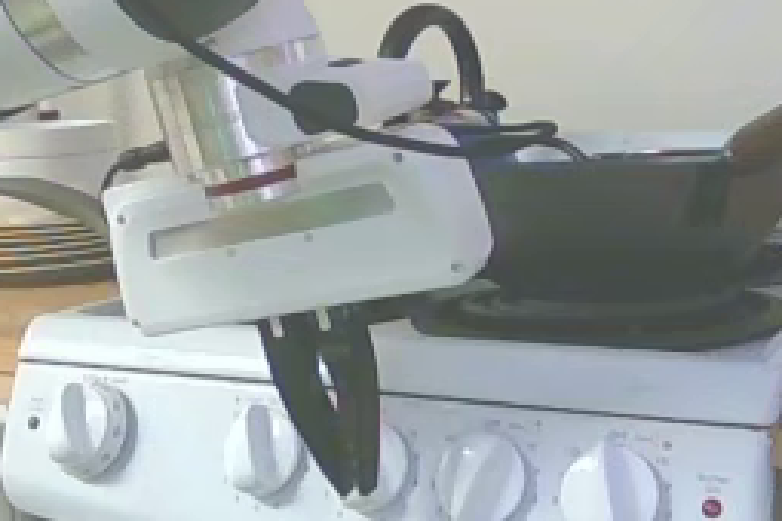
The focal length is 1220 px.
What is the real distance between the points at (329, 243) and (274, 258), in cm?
3.2
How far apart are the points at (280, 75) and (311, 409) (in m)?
0.169
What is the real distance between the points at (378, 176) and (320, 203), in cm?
3.6
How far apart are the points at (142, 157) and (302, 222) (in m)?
0.102
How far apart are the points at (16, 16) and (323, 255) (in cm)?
18.0
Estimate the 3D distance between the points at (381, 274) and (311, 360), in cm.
7.2
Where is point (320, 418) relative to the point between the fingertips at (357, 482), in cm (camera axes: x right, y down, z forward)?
-1.8, -3.5, -1.3
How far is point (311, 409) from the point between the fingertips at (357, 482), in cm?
4.7
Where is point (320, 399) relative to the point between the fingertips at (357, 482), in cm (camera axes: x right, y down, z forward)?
-1.8, -4.4, -1.3
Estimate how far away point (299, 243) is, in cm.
57.8
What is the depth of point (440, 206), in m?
0.538
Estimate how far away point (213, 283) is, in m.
0.606
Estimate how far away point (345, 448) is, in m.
0.605
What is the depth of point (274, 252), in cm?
58.6
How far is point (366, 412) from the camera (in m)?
0.608
